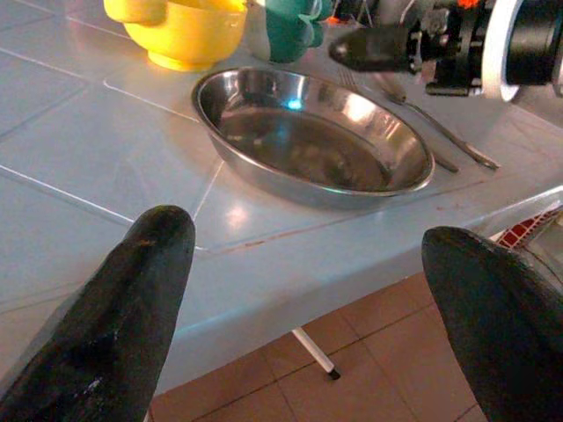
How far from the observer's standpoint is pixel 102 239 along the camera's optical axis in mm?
151

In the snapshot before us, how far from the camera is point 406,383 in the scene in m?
0.913

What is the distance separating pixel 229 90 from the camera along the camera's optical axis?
26.6 centimetres

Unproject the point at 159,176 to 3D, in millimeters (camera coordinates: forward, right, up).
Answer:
(193, -68, 18)

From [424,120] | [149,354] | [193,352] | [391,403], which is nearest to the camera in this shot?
[149,354]

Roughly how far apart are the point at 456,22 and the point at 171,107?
0.629 feet

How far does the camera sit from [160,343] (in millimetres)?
75

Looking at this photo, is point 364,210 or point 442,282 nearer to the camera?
point 442,282

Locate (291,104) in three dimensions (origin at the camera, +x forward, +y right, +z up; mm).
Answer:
(296, 5, 88)

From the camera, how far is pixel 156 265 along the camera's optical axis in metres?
0.073

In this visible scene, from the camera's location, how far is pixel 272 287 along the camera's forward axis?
0.504ft

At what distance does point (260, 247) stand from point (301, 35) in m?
0.274

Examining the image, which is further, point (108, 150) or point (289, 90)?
point (289, 90)

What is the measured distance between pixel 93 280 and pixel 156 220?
22mm

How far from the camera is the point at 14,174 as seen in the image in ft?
0.552

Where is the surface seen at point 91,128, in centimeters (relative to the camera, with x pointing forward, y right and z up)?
(21.3, -11.7, 4.9)

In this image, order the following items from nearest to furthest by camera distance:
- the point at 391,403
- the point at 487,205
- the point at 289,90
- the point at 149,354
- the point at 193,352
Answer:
the point at 149,354
the point at 193,352
the point at 487,205
the point at 289,90
the point at 391,403

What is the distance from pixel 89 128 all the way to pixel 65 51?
12.8 cm

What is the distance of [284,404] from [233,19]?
2.679 ft

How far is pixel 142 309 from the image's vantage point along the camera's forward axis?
0.215ft

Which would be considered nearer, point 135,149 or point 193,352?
point 193,352

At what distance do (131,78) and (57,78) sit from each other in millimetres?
50

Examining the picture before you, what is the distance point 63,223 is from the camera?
15.3 cm
